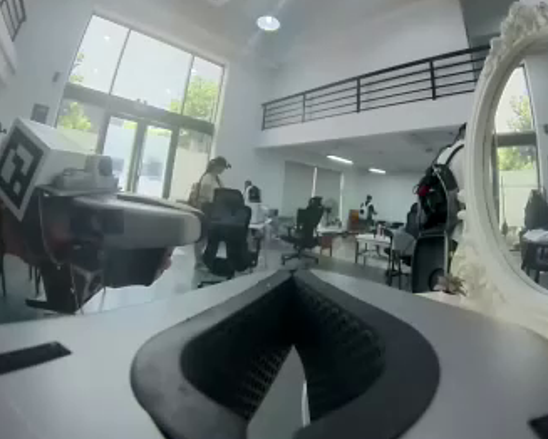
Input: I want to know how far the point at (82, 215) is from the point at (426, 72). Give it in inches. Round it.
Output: 184 inches
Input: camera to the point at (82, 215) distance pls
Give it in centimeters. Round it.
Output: 18 centimeters
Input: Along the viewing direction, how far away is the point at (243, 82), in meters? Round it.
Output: 5.46 meters
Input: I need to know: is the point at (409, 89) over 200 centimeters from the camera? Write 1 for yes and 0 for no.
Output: 1
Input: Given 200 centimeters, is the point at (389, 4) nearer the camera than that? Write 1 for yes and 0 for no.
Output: 0
